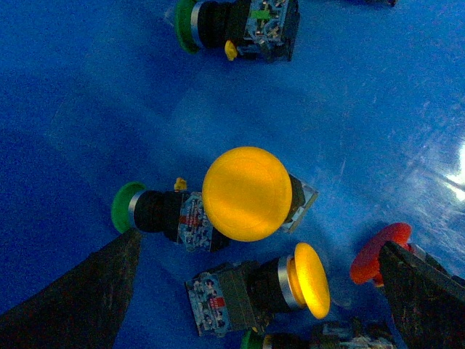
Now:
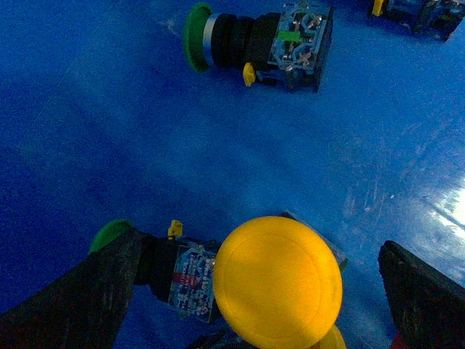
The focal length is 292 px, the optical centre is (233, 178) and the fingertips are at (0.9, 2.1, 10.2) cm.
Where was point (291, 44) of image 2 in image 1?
[262, 21]
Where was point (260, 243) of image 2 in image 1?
[232, 165]
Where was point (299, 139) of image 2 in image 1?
[278, 102]
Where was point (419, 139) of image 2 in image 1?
[375, 90]
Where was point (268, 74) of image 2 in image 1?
[247, 49]
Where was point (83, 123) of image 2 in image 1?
[99, 111]
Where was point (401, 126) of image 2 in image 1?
[360, 82]
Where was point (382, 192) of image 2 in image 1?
[347, 137]
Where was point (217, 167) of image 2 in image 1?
[212, 134]
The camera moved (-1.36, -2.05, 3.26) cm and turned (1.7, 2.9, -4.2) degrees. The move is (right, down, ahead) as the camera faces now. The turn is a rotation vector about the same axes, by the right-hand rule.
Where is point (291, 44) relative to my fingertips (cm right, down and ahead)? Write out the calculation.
In image 1: (262, 21)
Lens distortion: small
With the camera's turn undone = (262, 21) rotated by (-1.7, -2.9, 4.2) degrees = (258, 35)
Parallax in x = 258 - 291 = -33 px
Pixels from centre = 258 - 233 = 25 px
Depth = (focal length · move right - pixels from centre · move ahead) / parallax = (292 · (-1.36) - 25 · 3.26) / (-33) = (-397.12 - 81.5) / (-33) = -478.62 / (-33) = 14.5 cm
Right of the camera = (x - centre x) · depth / focal length = (291 - 233) · 14.5 / 292 = 2.9 cm
Down from the camera = (y - centre y) · depth / focal length = (44 - 178) · 14.5 / 292 = -6.7 cm
Offset = (right, down, depth) - fingertips = (2.9, -6.7, 14.5) - (0.9, 2.1, 10.2) = (2.0, -8.8, 4.3) cm
Between the fingers? no
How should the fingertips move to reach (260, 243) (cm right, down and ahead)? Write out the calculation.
In image 1: (232, 165)
Lens distortion: small
With the camera's turn undone = (232, 165) rotated by (-1.7, -2.9, 4.2) degrees = (218, 173)
Parallax in y = 173 - 243 = -70 px
Pixels from centre = 173 - 178 = -5 px
Depth = (focal length · move down - pixels from centre · move ahead) / parallax = (292 · (-2.05) - (-5) · 3.26) / (-70) = (-598.6 - (-16.3)) / (-70) = -582.3 / (-70) = 8.3 cm
Right of the camera = (x - centre x) · depth / focal length = (260 - 233) · 8.3 / 292 = 0.8 cm
Down from the camera = (y - centre y) · depth / focal length = (243 - 178) · 8.3 / 292 = 1.8 cm
Offset = (right, down, depth) - fingertips = (0.8, 1.8, 8.3) - (0.9, 2.1, 10.2) = (-0.1, -0.3, -1.9) cm
Between the fingers? maybe
